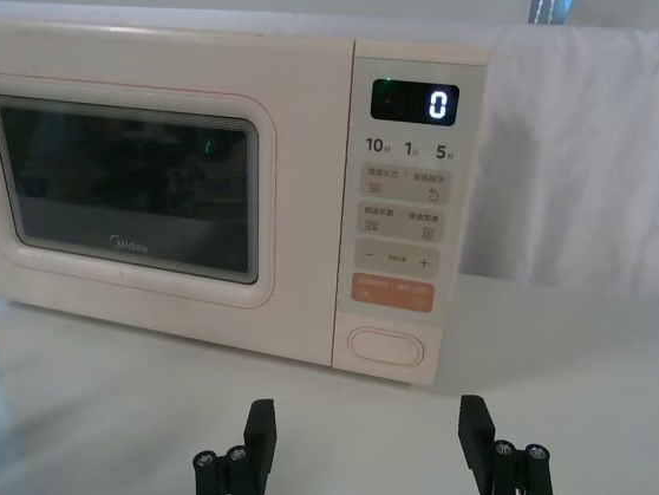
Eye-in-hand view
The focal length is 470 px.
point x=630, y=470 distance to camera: 303 millimetres.
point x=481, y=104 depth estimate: 279 millimetres.
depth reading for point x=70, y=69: 333 millimetres.
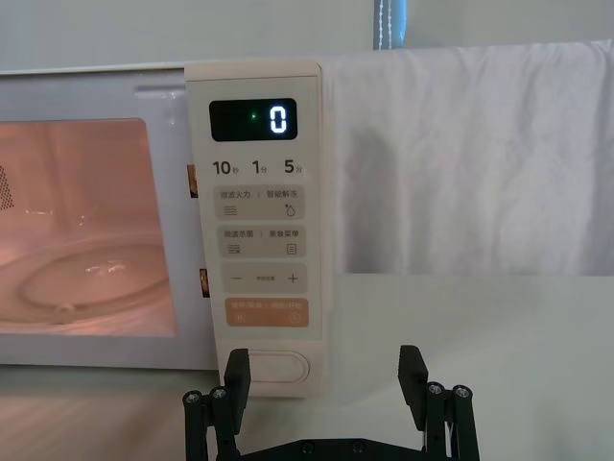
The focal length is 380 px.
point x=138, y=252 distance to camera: 487 millimetres.
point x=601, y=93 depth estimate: 504 millimetres.
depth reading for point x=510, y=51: 499 millimetres.
